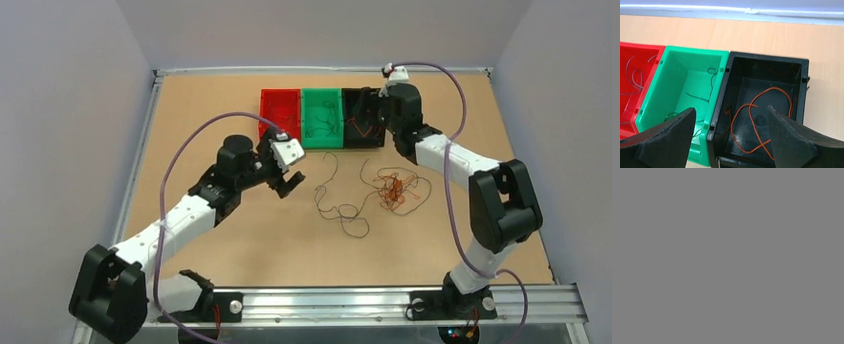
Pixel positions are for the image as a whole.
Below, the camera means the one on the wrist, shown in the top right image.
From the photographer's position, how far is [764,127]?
28.5 cm

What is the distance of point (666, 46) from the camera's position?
11.80 inches

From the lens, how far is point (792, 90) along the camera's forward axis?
295mm

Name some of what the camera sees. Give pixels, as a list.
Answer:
- orange wire [748,114]

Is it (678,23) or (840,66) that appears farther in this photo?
(678,23)

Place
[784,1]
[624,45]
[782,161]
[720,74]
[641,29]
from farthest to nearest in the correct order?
[641,29] → [784,1] → [624,45] → [720,74] → [782,161]

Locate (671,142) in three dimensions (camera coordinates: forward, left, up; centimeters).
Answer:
(9.4, 3.5, -3.3)

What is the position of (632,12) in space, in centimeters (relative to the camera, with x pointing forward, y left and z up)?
(49.5, 29.1, 20.9)

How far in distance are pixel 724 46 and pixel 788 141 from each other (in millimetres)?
310

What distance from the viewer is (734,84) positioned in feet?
0.938

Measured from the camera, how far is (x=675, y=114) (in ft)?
1.075

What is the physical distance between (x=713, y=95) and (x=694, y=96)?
9.8cm

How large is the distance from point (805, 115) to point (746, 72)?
128mm

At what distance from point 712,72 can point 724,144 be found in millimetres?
141

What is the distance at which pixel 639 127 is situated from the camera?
0.846 ft

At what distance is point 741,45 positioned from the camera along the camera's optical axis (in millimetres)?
363

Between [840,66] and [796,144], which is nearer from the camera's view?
[796,144]

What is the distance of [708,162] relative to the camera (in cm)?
24.9
